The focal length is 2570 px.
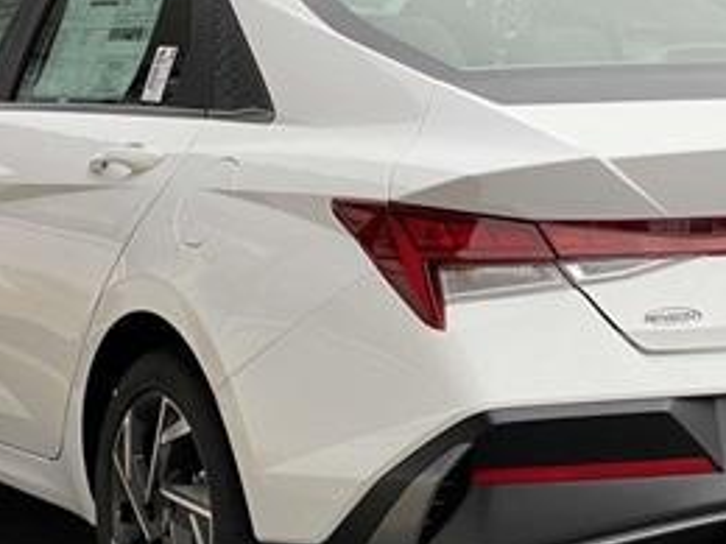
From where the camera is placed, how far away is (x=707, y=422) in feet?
14.8

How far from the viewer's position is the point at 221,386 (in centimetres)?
495

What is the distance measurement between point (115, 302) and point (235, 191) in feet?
1.48

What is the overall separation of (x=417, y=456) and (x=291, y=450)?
33 cm

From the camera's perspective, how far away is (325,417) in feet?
15.4

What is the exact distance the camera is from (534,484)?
4.50 meters

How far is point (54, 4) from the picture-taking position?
6.21 meters

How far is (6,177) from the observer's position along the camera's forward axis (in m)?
5.94

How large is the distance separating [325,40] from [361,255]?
666mm

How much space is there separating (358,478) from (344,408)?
132mm

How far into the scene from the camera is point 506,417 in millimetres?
4451

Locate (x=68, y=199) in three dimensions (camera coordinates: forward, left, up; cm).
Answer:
(565, 64, 16)

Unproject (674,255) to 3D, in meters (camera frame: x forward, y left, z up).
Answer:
(4.58, -0.56, 0.03)

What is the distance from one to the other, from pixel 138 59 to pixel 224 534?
1.28 metres

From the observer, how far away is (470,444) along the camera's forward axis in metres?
4.47

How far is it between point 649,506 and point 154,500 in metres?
1.23

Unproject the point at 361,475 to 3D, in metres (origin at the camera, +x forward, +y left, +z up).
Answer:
(4.62, 0.00, -0.37)

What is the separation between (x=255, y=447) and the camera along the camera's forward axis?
4851 millimetres
